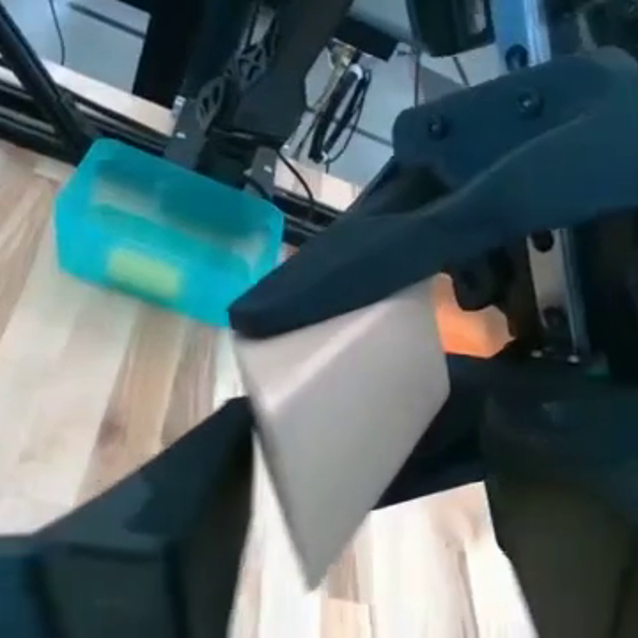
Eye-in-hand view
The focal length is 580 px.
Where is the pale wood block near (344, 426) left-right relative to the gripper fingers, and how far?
left: 0.4 centimetres

